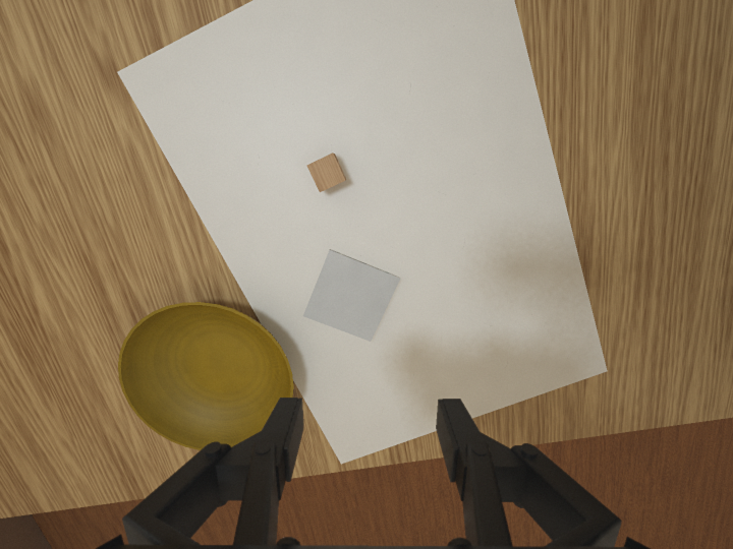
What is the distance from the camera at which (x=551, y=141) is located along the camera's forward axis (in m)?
0.34

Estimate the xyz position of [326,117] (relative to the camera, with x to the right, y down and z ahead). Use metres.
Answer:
(-0.039, -0.153, 0.327)

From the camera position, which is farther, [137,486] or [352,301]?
[137,486]

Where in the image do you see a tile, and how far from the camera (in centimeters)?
(350,295), 37.6 centimeters

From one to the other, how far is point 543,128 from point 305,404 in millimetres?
407

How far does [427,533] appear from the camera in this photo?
153.6 centimetres

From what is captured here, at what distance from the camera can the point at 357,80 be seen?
318 mm

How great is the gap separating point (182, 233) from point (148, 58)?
0.16 m

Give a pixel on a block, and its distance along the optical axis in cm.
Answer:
(327,172), 31.6 cm

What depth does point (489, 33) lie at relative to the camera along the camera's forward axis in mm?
308

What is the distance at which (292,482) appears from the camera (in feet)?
4.73

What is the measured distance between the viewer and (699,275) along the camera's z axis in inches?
14.92

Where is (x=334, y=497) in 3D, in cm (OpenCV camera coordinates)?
(-14.0, 97.4, 146.9)

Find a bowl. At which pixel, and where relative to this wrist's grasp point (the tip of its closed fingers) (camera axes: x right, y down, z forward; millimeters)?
[203, 373], offset (-197, 65, 273)

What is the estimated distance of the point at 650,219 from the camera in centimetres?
36.0

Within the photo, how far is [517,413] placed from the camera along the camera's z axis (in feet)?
1.42

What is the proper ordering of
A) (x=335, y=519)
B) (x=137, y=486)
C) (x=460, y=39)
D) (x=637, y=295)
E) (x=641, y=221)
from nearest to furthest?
1. (x=460, y=39)
2. (x=641, y=221)
3. (x=637, y=295)
4. (x=137, y=486)
5. (x=335, y=519)

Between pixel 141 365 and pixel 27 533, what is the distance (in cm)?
191.3

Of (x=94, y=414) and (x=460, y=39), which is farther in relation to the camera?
(x=94, y=414)

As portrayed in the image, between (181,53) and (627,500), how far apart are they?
2.14 metres
